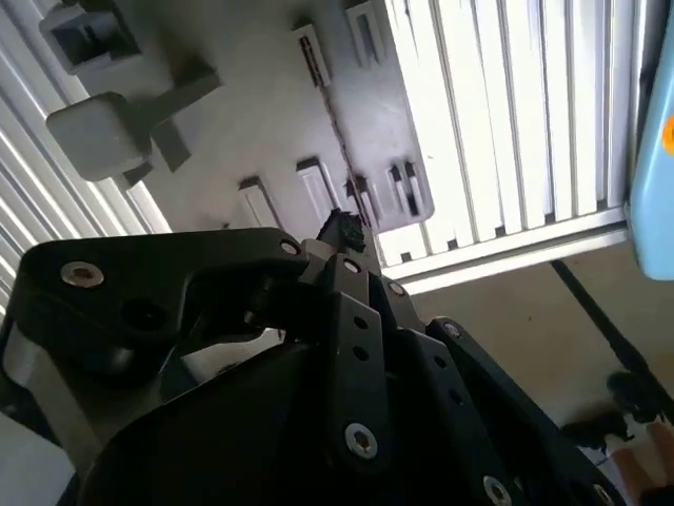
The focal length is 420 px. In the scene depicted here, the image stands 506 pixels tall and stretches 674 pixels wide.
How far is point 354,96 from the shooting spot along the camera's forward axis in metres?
0.282

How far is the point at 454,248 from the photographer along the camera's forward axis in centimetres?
35.3

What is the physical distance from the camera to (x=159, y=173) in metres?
0.316

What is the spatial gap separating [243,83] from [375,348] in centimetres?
24.5

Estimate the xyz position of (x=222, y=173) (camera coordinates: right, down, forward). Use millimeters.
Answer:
(-85, -59, 313)

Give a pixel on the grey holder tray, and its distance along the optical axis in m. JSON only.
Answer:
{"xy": [263, 117], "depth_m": 0.290}

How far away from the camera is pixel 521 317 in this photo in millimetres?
1284

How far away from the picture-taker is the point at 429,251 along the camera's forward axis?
1.166ft

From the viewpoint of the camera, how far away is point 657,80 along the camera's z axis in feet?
0.840

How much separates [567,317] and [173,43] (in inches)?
51.83

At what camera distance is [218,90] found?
281 mm

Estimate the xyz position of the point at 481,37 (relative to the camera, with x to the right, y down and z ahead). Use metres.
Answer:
(0.095, -0.139, 0.268)

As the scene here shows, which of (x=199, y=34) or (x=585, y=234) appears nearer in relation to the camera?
(x=199, y=34)

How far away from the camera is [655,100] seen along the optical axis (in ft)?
0.855

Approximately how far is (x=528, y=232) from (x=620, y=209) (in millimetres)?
72

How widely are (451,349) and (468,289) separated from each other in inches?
44.86

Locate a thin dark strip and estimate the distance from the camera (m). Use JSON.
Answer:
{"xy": [335, 125], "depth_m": 0.292}

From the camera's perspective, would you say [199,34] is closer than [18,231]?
Yes

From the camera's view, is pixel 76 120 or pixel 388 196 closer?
pixel 76 120
